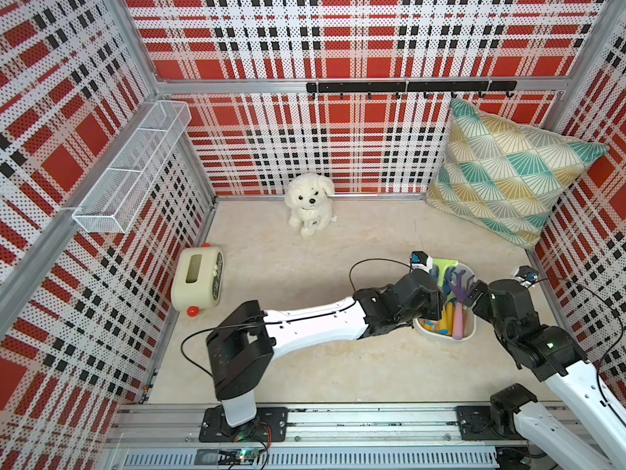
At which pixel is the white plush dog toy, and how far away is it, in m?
(308, 198), 0.995 m
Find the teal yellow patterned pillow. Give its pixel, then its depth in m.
(502, 174), 0.924 m
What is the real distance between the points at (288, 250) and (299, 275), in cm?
10.8
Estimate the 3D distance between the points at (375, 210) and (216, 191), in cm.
64.1
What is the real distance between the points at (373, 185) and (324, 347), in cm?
66.8
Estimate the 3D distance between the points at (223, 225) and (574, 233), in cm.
115.9
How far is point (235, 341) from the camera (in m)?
0.486
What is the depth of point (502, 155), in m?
0.911
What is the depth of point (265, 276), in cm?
102.3
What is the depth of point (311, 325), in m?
0.496
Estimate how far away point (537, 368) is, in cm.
52.2
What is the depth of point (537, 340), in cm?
52.5
